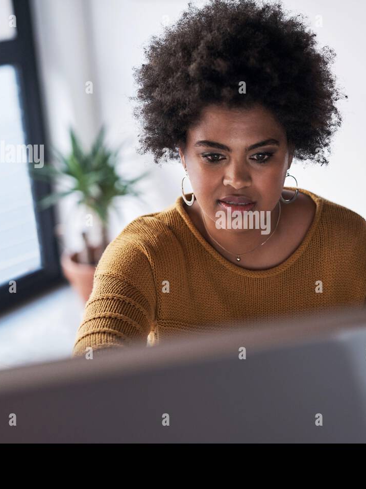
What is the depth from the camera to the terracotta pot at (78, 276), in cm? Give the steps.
Opposite edges: (62, 256), (89, 296)
Actual size across the view ≈ 19.9 cm
Size in the image = √((89 − 62)² + (296 − 256)²) = 48 px
Focal length ≈ 660 px
Distance from the camera = focal length × actual size / size in the image = 660 × 19.9 / 48 = 273.6 cm
